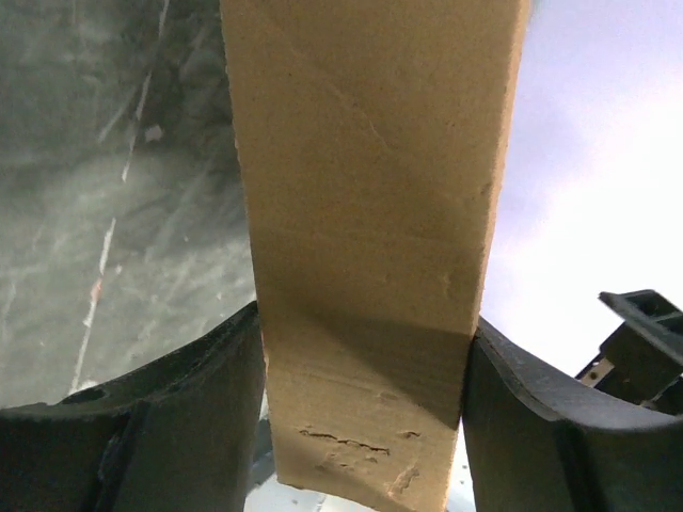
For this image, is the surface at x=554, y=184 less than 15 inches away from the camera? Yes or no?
No.
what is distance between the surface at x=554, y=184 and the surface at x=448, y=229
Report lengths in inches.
27.1 inches.
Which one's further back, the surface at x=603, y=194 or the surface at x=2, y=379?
The surface at x=603, y=194.
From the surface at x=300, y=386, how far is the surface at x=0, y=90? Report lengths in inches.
4.7 inches.
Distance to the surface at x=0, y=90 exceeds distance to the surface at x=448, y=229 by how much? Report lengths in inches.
1.4 inches.
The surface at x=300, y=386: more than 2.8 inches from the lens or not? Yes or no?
Yes.
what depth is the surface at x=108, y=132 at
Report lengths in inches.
6.8 inches.
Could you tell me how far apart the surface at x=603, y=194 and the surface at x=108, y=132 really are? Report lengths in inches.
27.6 inches.
